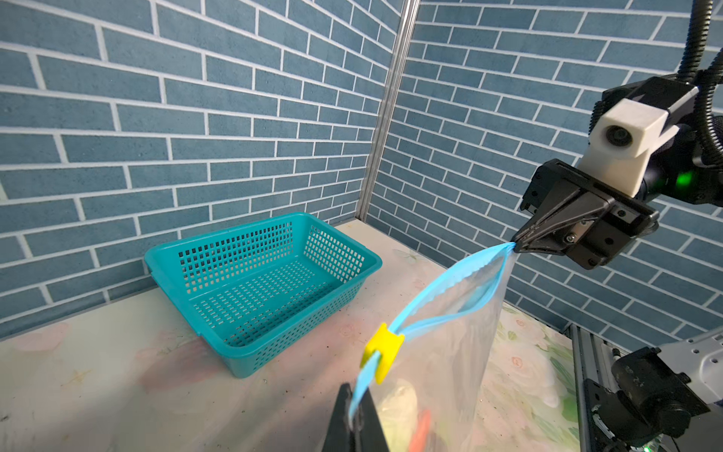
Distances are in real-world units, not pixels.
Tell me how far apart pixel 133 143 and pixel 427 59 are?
754mm

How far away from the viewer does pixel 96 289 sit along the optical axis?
434 mm

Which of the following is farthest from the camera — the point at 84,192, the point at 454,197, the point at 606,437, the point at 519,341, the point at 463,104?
the point at 454,197

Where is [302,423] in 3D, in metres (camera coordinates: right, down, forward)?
(-0.067, 0.226, 0.348)

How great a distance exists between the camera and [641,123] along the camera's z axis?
0.575ft

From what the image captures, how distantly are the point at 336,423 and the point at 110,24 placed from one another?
493mm

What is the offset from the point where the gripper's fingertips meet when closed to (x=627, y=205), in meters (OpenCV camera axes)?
(0.236, -0.084, 0.121)

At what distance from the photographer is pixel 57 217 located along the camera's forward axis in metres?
0.357

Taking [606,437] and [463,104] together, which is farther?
[463,104]

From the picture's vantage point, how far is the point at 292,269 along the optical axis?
60.9cm

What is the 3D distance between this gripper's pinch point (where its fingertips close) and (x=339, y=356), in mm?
377

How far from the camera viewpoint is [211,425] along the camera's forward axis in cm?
32.3

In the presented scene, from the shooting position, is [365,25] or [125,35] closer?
[125,35]

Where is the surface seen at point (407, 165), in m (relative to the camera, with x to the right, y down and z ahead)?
(0.190, -0.257, 0.863)

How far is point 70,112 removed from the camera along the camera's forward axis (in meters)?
0.324

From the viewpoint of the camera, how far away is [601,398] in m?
0.487

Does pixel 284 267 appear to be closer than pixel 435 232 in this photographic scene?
Yes

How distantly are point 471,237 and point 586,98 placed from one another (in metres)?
0.397

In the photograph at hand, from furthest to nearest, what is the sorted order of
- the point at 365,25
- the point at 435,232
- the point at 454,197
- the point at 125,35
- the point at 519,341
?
1. the point at 435,232
2. the point at 454,197
3. the point at 365,25
4. the point at 519,341
5. the point at 125,35

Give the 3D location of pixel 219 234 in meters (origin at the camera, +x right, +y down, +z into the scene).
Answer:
(-0.248, -0.022, 0.476)

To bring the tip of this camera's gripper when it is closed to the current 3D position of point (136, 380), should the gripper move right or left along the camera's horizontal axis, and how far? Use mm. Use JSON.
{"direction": "left", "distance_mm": 295}

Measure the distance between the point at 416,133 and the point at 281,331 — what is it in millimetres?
723

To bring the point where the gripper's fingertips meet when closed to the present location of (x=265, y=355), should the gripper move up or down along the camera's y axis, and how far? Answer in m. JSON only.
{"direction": "down", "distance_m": 0.097}

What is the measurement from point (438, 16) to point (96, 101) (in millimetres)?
797

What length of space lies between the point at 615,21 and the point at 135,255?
3.383 ft

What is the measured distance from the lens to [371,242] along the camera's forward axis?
0.830 meters

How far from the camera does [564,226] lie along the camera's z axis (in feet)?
0.734
